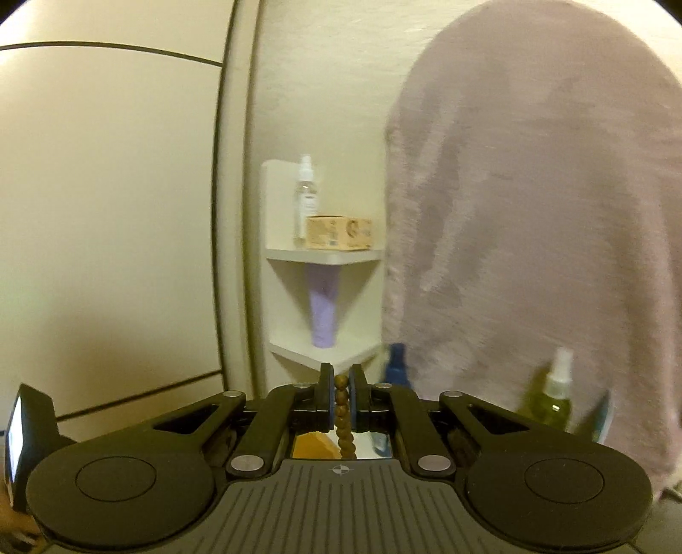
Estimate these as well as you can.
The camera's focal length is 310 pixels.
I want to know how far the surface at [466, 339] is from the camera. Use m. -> 0.336 m.
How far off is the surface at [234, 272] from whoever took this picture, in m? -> 0.557 m.
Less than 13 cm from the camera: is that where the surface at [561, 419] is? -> No.
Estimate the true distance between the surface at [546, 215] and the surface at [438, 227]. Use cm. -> 12.2 cm.
